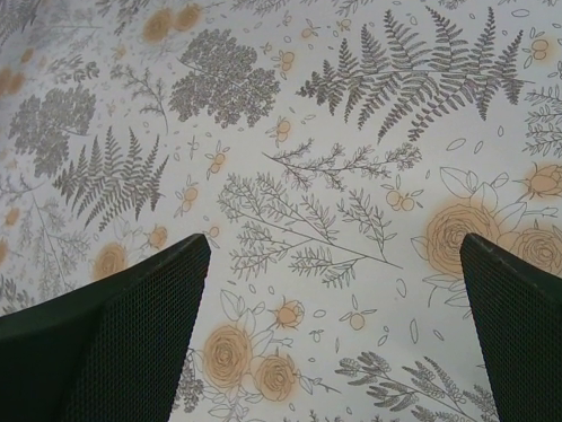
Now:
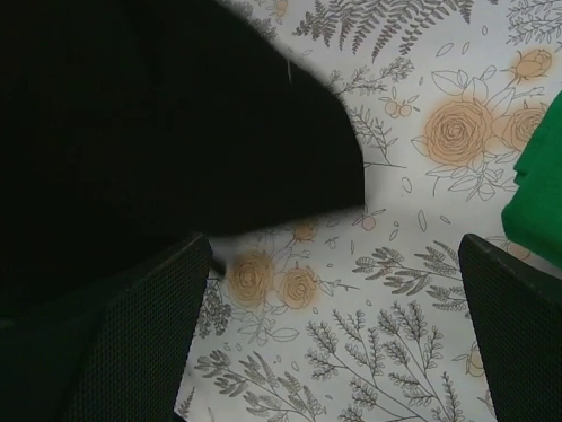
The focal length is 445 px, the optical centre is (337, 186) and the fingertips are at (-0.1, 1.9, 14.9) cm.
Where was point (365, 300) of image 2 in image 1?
[345, 407]
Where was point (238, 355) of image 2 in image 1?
out of view
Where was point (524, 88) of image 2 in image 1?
[536, 205]
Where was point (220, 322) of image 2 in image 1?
[190, 398]
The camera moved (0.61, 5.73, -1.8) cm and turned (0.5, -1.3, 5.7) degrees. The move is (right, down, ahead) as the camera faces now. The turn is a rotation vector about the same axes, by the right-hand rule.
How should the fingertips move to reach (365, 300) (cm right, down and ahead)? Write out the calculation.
In image 1: (345, 407)
Lens distortion: small
With the camera's turn undone = (345, 407) rotated by (-0.5, 1.3, -5.7) degrees = (377, 410)
Parallax in y = 410 - 300 = 110 px
Pixels from centre = 410 - 186 = 224 px
Depth = (focal length * move down - pixels from centre * move ahead) / parallax = (445 * 5.73 - 224 * (-1.8)) / 110 = (2549.85 - (-403.2)) / 110 = 2953.05 / 110 = 26.8 cm
Right of the camera = (x - centre x) * depth / focal length = (365 - 337) * 26.8 / 445 = 1.7 cm
Down from the camera = (y - centre y) * depth / focal length = (300 - 186) * 26.8 / 445 = 6.9 cm
From the fingertips = (right, down, depth) - fingertips = (1.7, 6.9, 26.8) - (-0.1, 1.9, 14.9) = (1.8, 5.0, 11.9) cm
If I closed now, would that point be between the fingertips? no
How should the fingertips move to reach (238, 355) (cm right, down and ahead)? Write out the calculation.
In image 1: out of view, so can't triangulate
Estimated depth ≈ 30.0 cm
Right of the camera = (x - centre x) * depth / focal length = (238 - 337) * 30.0 / 445 = -6.7 cm
Down from the camera = (y - centre y) * depth / focal length = (355 - 186) * 30.0 / 445 = 11.4 cm
From the fingertips = (right, down, depth) - fingertips = (-6.7, 11.4, 30.0) - (-0.1, 1.9, 14.9) = (-6.6, 9.5, 15.1) cm
If I closed now, would that point be between the fingertips? no
